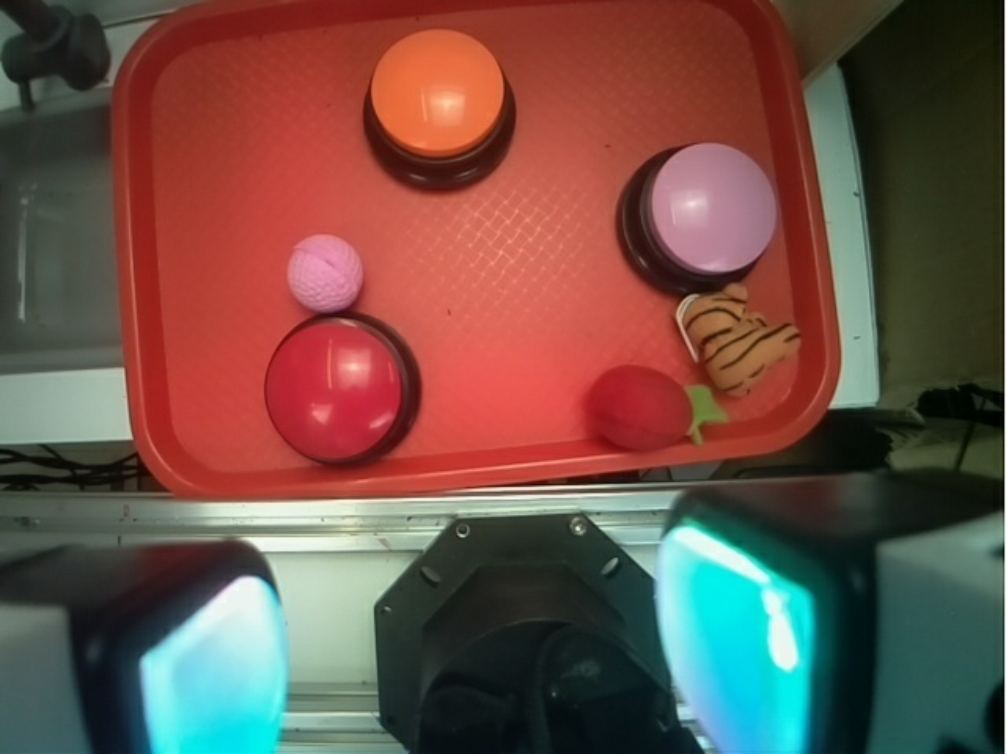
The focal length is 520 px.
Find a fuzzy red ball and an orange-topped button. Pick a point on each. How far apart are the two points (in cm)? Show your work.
Fuzzy red ball: at (638, 407), depth ≈ 27.2 cm
Orange-topped button: at (439, 96), depth ≈ 26.4 cm
Difference in the image plane ≈ 19.2 cm
Depth difference = 27.2 − 26.4 = 0.8 cm
Total distance = √(difference in the image plane² + depth difference²) = √(19.2² + 0.8²) = 19.2 cm
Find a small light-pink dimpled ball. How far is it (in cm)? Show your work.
Position in the image: (324, 274)
Edge pixels: (325, 234), (325, 313)
Size in pixels = 313 − 234 = 79 px
Real size ≈ 4.1 cm
Depth = focal length × real size ÷ size in pixels = 520 × 4.1 ÷ 79 = 27.0 cm
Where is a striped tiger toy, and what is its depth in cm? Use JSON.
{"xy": [741, 338], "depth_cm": 26.6}
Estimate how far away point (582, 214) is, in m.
0.300
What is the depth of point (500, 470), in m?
0.285
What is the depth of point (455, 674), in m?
0.187
